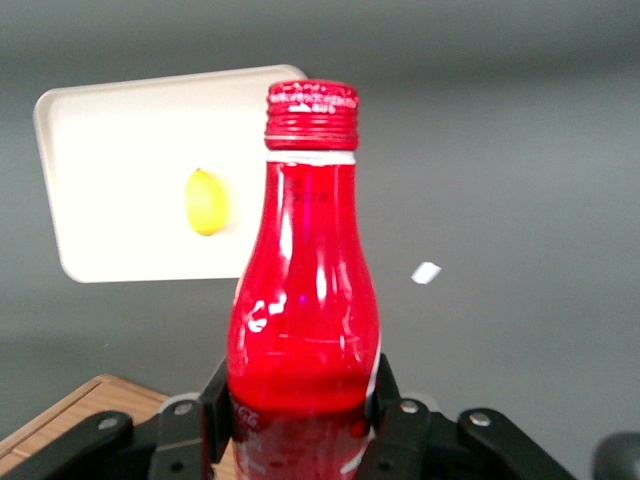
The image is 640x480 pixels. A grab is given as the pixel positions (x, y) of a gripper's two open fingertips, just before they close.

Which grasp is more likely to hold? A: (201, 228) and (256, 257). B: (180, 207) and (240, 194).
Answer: B

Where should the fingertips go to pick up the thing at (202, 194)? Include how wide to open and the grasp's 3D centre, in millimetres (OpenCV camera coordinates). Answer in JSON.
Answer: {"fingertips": [[181, 194], [238, 213]], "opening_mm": 78, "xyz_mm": [-146, -47, 489]}

